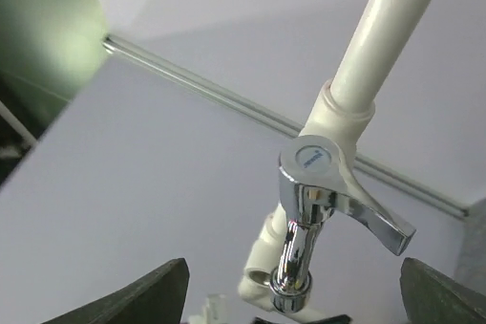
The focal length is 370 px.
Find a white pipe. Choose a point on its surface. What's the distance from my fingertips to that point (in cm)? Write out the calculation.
Where the fingertips would meet: pixel (294, 267), depth ≈ 14.9 cm
White pipe: pixel (394, 9), depth ≈ 15.6 cm
Ahead = object depth − fingertip depth = 15.6 − 14.9 = 0.7 cm
Right of the fingertips ≈ 4.2 cm
Down from the fingertips ≈ -10.7 cm
Distance = √(ahead² + right² + down²) = √(0.7² + 4.2² + (-10.7)²) = 11.5 cm
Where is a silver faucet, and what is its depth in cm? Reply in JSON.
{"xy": [318, 185], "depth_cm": 16.0}
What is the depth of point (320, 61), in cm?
68.7
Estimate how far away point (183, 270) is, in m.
0.144
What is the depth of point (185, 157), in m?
0.841
